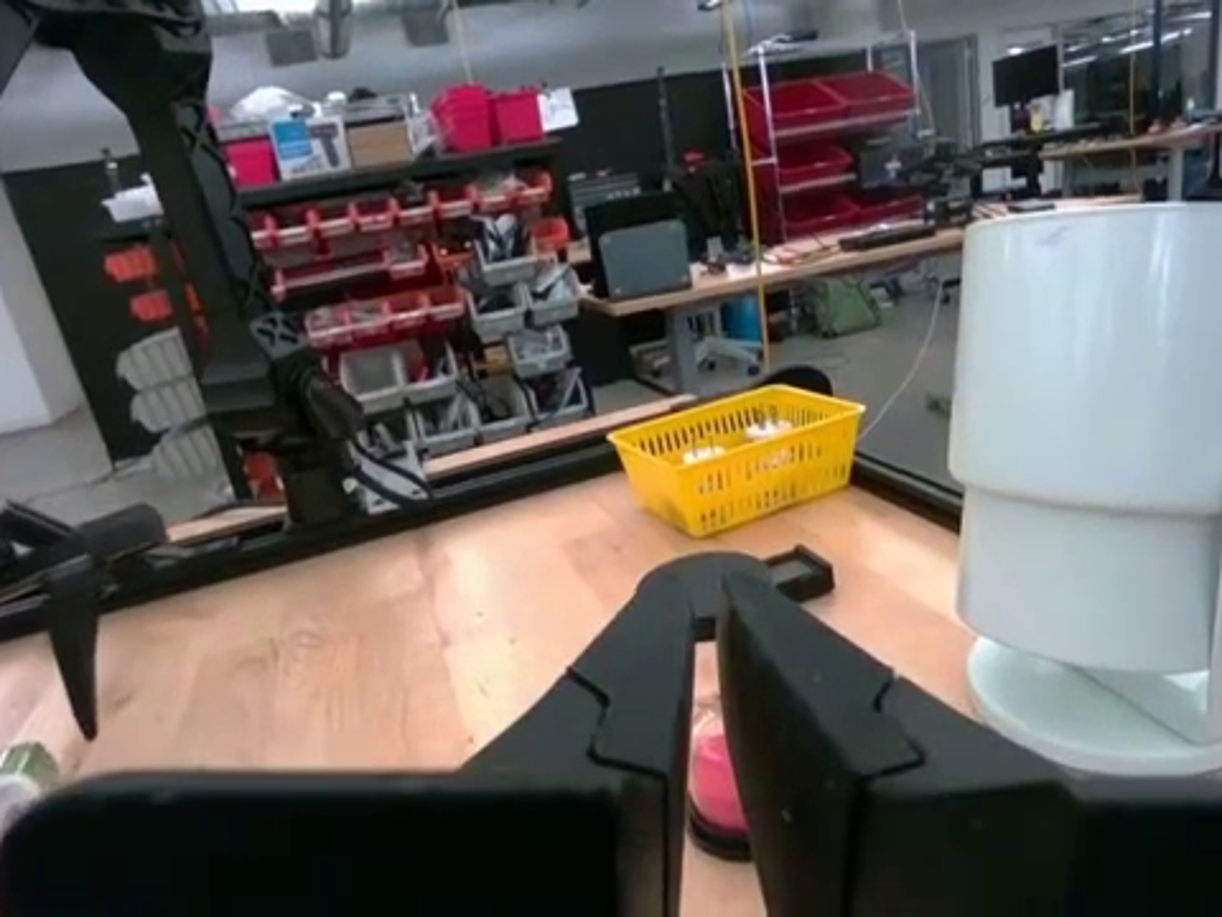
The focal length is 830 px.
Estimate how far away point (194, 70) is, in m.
0.541
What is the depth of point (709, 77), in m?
3.905
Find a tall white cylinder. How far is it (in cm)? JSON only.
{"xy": [1134, 304], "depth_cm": 25.0}
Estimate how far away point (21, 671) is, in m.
0.545
